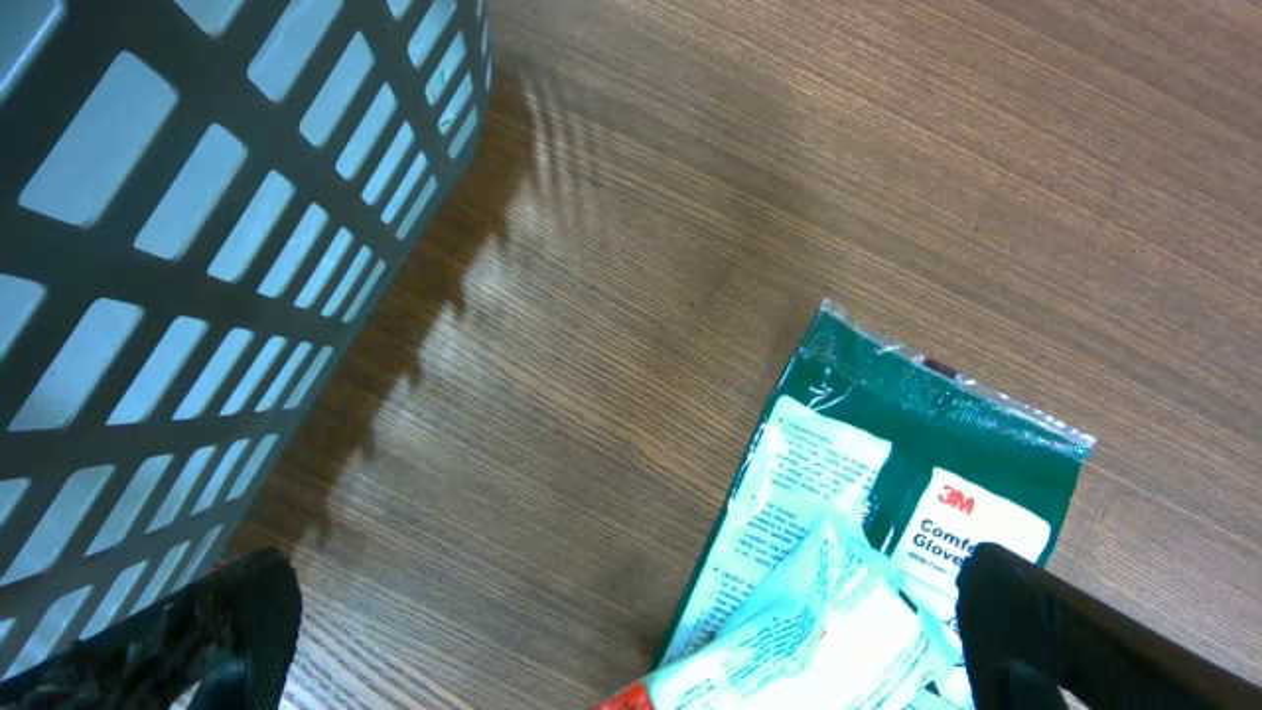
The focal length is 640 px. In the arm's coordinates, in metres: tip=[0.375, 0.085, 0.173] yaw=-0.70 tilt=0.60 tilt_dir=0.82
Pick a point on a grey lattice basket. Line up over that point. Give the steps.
Grey lattice basket: at (239, 135)
Spot straight below the gripper: (615, 493)
Gap right in the picture ≈ -0.074 m
Gap up in the picture ≈ 0.077 m
Picture right, in the arm's axes = (cos(yaw), sin(yaw)) = (cos(-0.70), sin(-0.70)) = (0.765, -0.644)
Picture up, in the arm's axes = (-sin(yaw), cos(yaw)) = (0.644, 0.765)
Move = gap right × picture right + gap up × picture up = -0.074 × (0.765, -0.644) + 0.077 × (0.644, 0.765) = (-0.007, 0.107) m
Target = tip + move = (0.375, 0.085) + (-0.007, 0.107) = (0.368, 0.192) m
Length of the move = √((-0.007)² + 0.107²) = 0.107 m
Lined up already (within 0.02 m)? 0.107 ≥ 0.02, so no
